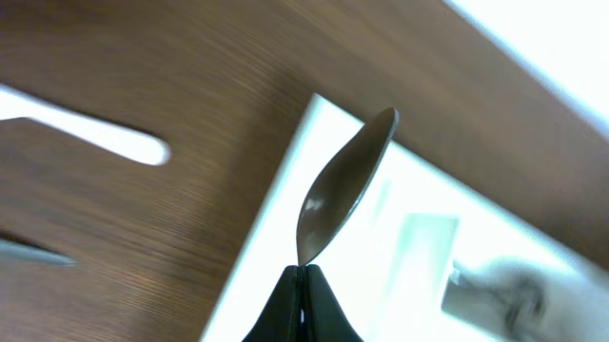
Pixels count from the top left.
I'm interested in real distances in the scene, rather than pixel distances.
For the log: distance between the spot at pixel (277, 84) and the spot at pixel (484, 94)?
28.0 centimetres
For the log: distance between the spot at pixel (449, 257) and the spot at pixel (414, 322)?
6.6 centimetres
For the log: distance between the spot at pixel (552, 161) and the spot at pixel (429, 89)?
22.5 centimetres
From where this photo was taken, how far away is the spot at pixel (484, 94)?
39.9 centimetres
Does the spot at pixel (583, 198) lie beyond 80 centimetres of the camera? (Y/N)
N
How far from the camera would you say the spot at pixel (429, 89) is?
36.6 centimetres
